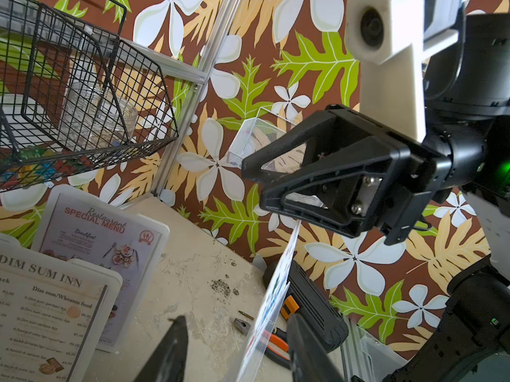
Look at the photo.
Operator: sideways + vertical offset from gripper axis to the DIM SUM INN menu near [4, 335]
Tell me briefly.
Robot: Go 25.0 centimetres to the left and 15.3 centimetres down.
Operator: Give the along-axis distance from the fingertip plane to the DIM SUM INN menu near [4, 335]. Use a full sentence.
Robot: In the pointing direction, the distance still to close between the jaws and the DIM SUM INN menu near [4, 335] is 9.9 centimetres.
